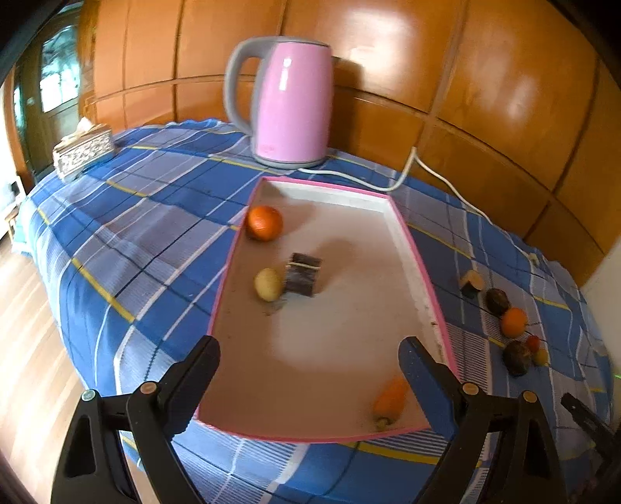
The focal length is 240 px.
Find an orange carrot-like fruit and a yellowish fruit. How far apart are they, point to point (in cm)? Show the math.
Orange carrot-like fruit: at (390, 399), depth ≈ 14.4 cm
Yellowish fruit: at (268, 284), depth ≈ 19.5 cm
Difference in the image plane ≈ 12.1 cm
Depth difference = 19.5 - 14.4 = 5.1 cm
Straight-line distance = √(difference in the image plane² + depth difference²) = √(12.1² + 5.1²) = 13.1 cm
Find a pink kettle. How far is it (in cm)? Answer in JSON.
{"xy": [289, 105], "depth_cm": 31.6}
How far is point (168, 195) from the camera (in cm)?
30.7
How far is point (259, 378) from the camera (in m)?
0.161
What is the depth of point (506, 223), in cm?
45.3
